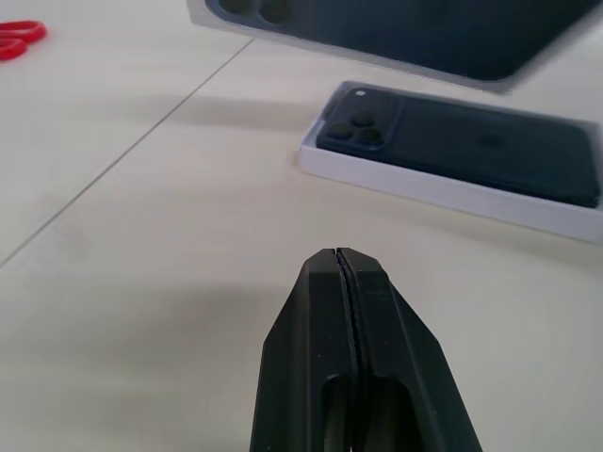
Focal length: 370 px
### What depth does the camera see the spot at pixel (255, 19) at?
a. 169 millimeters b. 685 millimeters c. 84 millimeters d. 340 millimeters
a. 169 millimeters

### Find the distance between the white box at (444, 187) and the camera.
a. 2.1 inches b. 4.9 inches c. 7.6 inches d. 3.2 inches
c. 7.6 inches

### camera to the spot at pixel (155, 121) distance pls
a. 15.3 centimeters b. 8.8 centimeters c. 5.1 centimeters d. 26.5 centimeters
d. 26.5 centimeters

